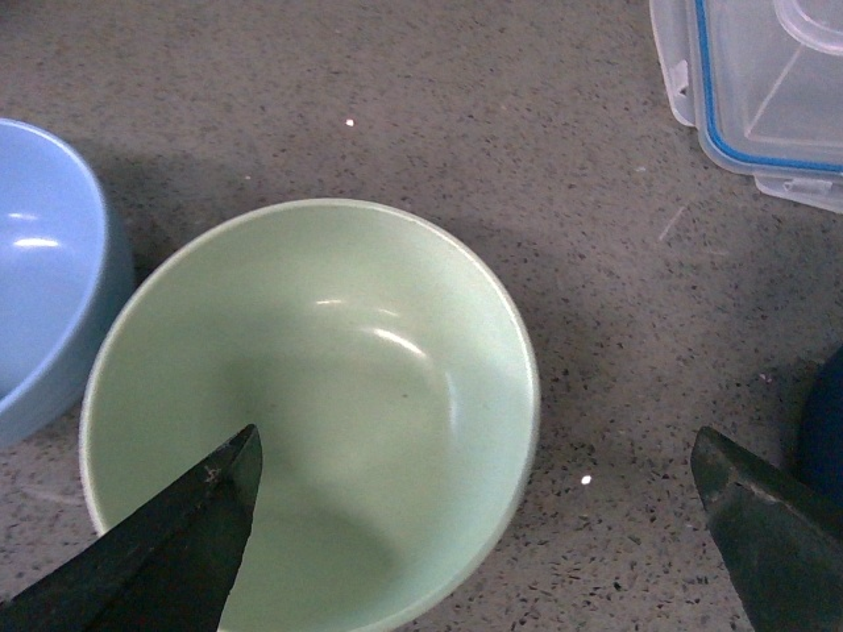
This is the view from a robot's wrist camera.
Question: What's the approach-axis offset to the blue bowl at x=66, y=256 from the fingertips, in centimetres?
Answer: 13.7cm.

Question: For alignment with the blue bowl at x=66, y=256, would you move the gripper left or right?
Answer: Left.

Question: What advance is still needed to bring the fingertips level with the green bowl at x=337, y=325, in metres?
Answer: 0.103m.

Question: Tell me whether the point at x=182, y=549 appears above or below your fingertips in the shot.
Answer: Below.

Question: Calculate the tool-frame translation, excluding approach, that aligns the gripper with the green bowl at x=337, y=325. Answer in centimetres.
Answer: Left: 4.2cm / down: 3.5cm.

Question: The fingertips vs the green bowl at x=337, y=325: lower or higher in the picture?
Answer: Lower.

